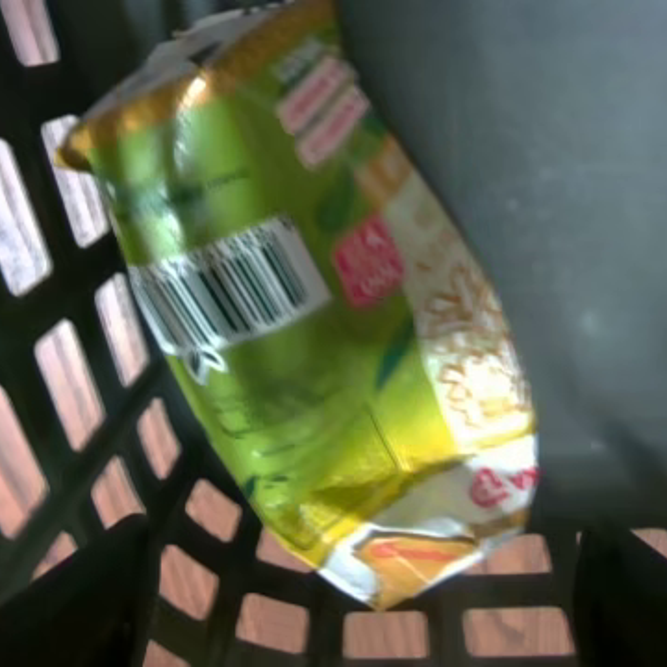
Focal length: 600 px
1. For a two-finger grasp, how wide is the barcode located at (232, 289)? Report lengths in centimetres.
1.8 cm
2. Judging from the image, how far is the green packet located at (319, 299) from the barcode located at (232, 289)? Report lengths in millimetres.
About 16 mm apart.
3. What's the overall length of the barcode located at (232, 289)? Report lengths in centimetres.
Best guess, 3.1 cm.
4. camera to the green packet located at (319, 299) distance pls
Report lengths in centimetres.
10.8 cm from the camera.
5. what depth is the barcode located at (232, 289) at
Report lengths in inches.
It's 4.0 in away.
